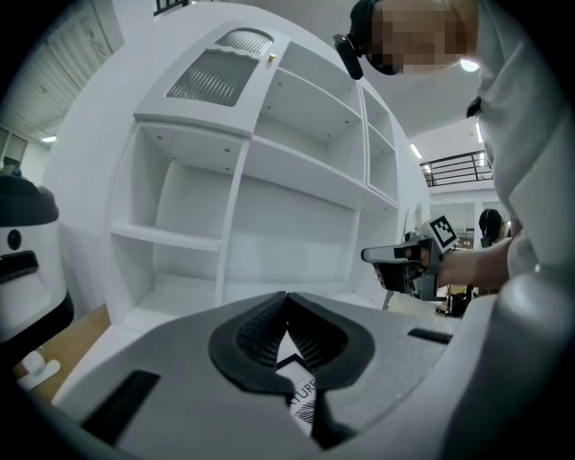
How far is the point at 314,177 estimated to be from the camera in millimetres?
436

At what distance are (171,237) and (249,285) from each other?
36.6 cm

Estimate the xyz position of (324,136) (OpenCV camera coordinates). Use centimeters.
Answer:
(18.8, -47.4, 60.2)

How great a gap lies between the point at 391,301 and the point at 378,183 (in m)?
0.96

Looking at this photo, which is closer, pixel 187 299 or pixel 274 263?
pixel 187 299

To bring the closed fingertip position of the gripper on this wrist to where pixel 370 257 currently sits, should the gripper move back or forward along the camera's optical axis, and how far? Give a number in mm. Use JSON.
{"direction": "forward", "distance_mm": 123}

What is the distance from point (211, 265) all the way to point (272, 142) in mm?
459

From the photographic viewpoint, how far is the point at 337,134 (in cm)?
57.1

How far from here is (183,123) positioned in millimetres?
207

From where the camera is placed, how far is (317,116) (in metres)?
0.48

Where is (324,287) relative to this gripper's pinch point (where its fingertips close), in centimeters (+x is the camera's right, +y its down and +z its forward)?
(18.7, 26.0, 56.3)

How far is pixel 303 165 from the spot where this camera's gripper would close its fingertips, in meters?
0.35

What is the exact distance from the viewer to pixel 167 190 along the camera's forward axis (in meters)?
0.38

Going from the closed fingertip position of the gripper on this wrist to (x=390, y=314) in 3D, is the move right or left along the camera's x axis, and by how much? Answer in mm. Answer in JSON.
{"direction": "right", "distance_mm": 52}

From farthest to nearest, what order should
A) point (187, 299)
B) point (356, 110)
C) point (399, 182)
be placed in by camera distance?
point (399, 182)
point (356, 110)
point (187, 299)

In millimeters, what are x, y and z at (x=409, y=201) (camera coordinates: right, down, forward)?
(1250, -280, 1112)

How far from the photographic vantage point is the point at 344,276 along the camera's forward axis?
754 millimetres

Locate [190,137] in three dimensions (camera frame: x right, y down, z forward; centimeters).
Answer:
(-22.7, -21.4, 24.3)

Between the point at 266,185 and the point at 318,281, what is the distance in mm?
540

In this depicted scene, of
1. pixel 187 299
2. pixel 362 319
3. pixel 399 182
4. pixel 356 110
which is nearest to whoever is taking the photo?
pixel 362 319

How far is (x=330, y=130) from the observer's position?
55.7 centimetres

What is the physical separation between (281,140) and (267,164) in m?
0.26

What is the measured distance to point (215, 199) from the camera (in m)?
0.46

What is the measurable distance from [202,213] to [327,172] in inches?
17.58

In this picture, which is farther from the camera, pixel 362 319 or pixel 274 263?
pixel 274 263

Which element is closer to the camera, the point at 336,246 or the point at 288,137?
the point at 288,137

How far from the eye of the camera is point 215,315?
0.214 feet
